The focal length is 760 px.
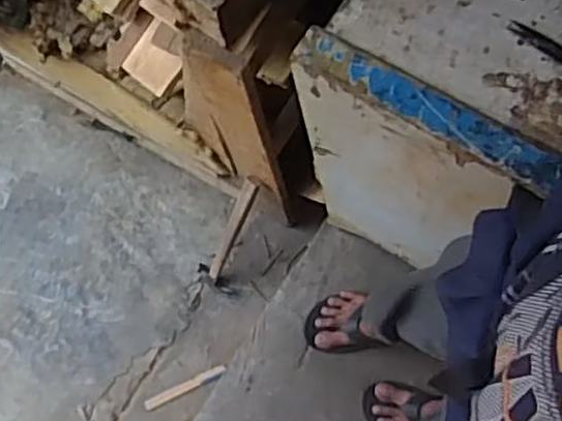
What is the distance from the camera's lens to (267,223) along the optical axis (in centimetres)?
165.1

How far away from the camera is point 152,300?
1.61 m

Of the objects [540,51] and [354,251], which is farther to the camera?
[354,251]

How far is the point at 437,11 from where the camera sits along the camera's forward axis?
34.24 inches

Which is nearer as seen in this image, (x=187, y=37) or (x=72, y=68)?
(x=187, y=37)

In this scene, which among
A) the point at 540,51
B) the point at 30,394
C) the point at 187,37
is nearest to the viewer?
the point at 540,51

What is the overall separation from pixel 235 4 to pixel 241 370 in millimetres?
676

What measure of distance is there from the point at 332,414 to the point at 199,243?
1.548 ft

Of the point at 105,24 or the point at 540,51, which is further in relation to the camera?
the point at 105,24

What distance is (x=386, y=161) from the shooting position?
989mm

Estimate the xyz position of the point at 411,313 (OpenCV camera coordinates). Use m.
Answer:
(0.156, 0.124, 0.902)

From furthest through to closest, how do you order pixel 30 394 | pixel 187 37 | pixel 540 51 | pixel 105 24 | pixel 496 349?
pixel 30 394, pixel 105 24, pixel 187 37, pixel 540 51, pixel 496 349

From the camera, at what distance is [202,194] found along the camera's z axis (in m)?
1.67

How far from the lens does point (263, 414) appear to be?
1398 mm

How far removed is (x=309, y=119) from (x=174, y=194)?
71.8 cm

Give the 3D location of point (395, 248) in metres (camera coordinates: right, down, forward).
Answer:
(0.211, 0.070, 1.390)

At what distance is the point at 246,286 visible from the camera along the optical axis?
1.59 metres

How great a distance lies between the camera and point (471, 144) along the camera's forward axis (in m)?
0.81

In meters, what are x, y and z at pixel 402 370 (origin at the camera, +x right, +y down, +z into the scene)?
(0.227, 0.300, 1.415)

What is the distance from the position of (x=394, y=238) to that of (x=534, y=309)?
32.81 inches

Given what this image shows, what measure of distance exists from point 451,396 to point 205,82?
2.123ft

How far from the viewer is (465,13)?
862 millimetres

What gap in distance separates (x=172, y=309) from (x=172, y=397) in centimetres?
18.0
